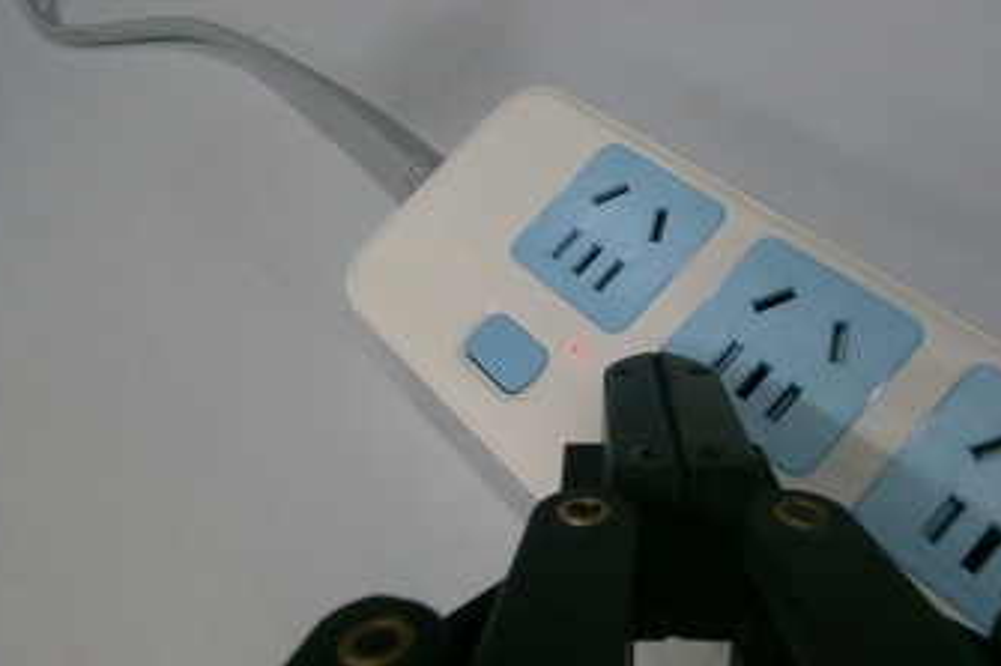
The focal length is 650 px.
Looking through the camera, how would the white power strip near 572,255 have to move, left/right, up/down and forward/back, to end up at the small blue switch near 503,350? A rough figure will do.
left 14 mm; down 20 mm; back 4 mm
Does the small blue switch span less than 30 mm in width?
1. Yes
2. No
1
